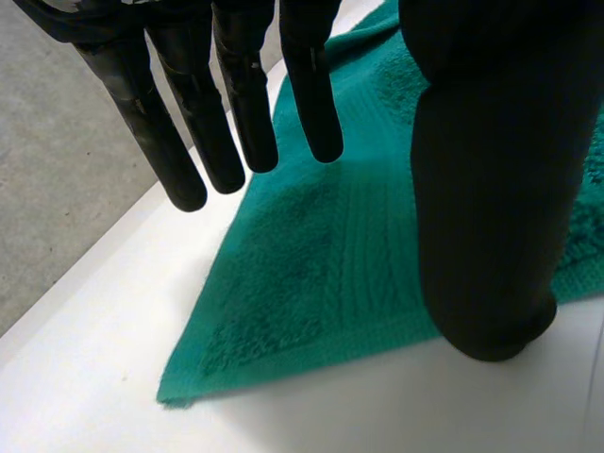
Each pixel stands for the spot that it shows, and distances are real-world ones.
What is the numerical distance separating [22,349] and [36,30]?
39.4 centimetres

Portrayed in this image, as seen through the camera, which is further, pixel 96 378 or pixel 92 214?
pixel 92 214

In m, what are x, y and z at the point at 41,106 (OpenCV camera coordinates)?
(-0.328, -0.155, 0.460)

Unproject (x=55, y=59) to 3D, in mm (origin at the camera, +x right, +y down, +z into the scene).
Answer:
(-317, -217, 469)

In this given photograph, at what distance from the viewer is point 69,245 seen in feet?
1.57

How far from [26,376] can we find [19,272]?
25.4 centimetres

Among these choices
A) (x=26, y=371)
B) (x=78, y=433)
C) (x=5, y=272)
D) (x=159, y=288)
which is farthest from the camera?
(x=5, y=272)

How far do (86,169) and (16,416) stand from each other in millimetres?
359

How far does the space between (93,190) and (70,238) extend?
7.0 cm

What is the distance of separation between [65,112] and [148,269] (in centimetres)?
35.5

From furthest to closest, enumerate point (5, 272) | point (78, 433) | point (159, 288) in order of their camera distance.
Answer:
point (5, 272)
point (159, 288)
point (78, 433)

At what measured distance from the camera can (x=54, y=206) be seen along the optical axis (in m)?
0.47

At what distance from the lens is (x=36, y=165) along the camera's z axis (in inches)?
17.97

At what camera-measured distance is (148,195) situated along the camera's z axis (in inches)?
19.45

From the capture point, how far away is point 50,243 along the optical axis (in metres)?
0.47

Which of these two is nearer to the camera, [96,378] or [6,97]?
[96,378]

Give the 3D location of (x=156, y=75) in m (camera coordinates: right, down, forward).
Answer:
(-0.218, -0.230, 0.547)

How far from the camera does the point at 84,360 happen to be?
20.6cm

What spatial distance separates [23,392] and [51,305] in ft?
0.55

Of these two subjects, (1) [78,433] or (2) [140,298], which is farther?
(2) [140,298]

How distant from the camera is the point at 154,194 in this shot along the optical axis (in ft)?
1.54

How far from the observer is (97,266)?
36.6cm

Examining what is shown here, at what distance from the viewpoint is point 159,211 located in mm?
350
